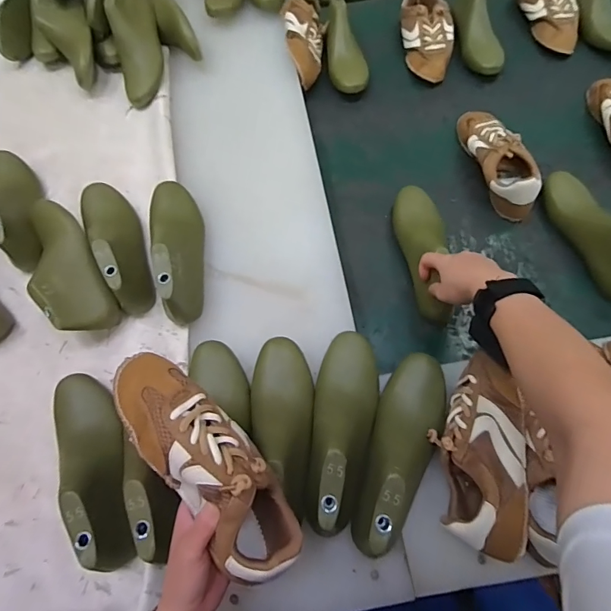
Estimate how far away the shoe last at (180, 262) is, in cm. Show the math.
Opposite edges: (176, 182), (176, 323)
Physical size ~ 20.0 cm
Size in pixels = 323 - 182 = 141 px
Focal length ~ 410 px
Depth = focal length * physical size / size in pixels = 410 * 20.0 / 141 = 58.2 cm
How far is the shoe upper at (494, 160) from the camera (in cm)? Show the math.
Opposite edges: (467, 111), (523, 220)
Physical size ~ 20.2 cm
Size in pixels = sqrt((523 - 467)**2 + (220 - 111)**2) = 123 px
Depth = focal length * physical size / size in pixels = 410 * 20.2 / 123 = 67.3 cm
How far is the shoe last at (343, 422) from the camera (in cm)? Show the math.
Opposite edges: (351, 331), (332, 535)
Physical size ~ 23.6 cm
Size in pixels = sqrt((351 - 332)**2 + (535 - 331)**2) = 205 px
Depth = focal length * physical size / size in pixels = 410 * 23.6 / 205 = 47.2 cm
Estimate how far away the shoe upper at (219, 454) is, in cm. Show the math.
Opposite edges: (130, 357), (280, 573)
Physical size ~ 23.2 cm
Size in pixels = sqrt((280 - 130)**2 + (573 - 357)**2) = 263 px
Depth = focal length * physical size / size in pixels = 410 * 23.2 / 263 = 36.2 cm
